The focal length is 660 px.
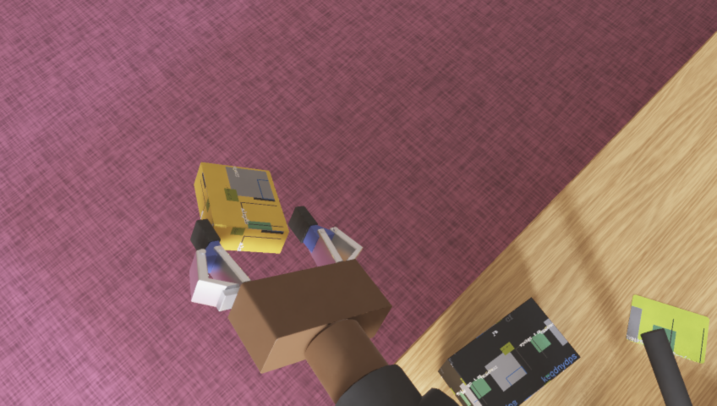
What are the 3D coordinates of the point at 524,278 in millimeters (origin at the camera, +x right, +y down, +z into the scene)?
(190, 87, 754)

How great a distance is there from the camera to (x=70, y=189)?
1.465 meters

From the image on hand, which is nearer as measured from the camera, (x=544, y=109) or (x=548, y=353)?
(x=548, y=353)

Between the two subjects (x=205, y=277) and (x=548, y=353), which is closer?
(x=205, y=277)

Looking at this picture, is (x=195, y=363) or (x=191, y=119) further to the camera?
(x=191, y=119)

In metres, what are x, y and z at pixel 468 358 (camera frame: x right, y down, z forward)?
(0.108, 0.151, 0.641)

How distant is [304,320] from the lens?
477 millimetres

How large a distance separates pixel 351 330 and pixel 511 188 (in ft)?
3.510

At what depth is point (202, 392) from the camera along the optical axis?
4.258 feet

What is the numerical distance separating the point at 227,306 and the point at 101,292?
3.250 feet

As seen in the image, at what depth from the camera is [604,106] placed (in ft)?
5.159

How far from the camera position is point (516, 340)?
649 millimetres

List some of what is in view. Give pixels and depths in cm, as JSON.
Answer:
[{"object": "box", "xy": [241, 207], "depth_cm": 55.8}, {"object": "card", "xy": [675, 324], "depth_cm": 73.5}]

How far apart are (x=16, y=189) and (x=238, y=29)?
0.639 m

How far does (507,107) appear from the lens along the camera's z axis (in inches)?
61.70

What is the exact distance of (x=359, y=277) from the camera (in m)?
0.536

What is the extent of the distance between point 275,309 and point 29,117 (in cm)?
130.8

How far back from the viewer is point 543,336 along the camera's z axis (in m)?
0.651
